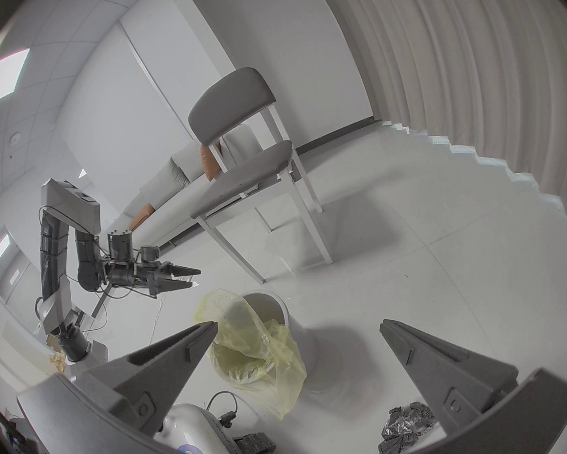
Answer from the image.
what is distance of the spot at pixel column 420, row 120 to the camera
100.6 cm.
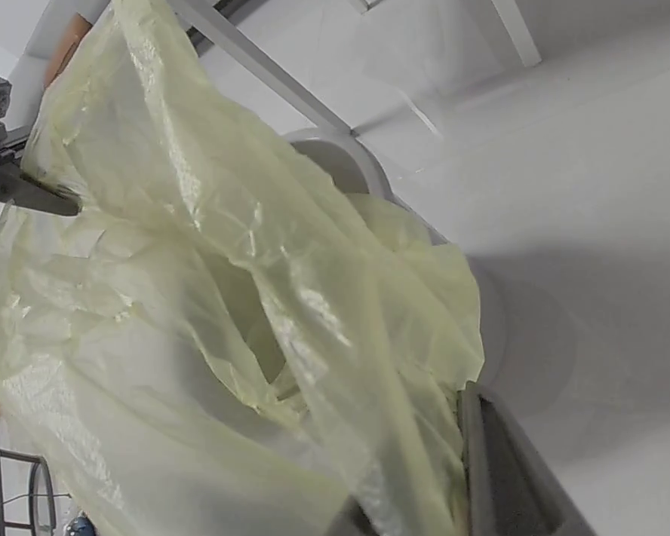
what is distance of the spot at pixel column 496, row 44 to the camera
47.5 cm.
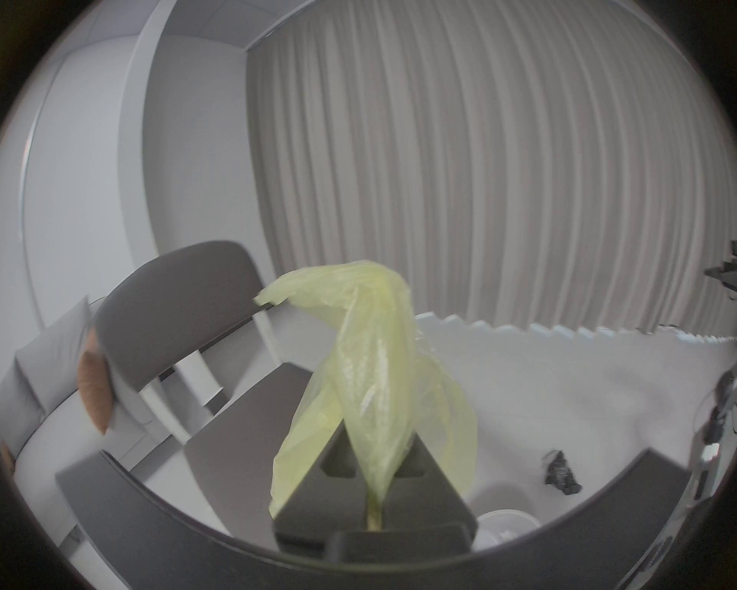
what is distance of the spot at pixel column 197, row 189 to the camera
118.4 cm.
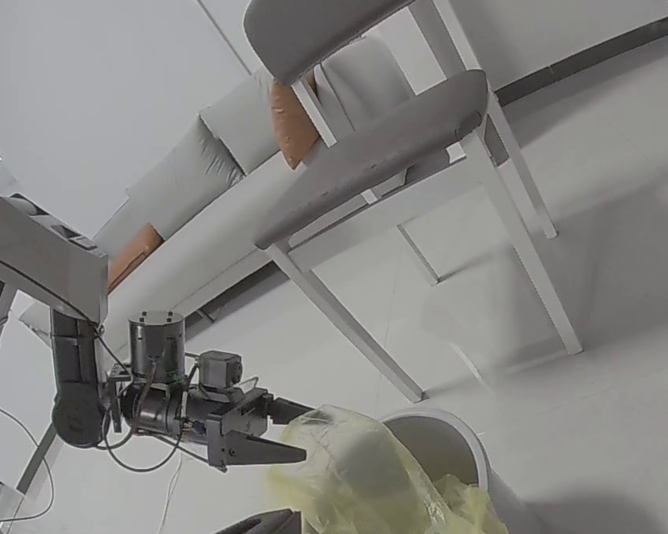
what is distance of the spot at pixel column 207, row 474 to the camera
114.8 cm.
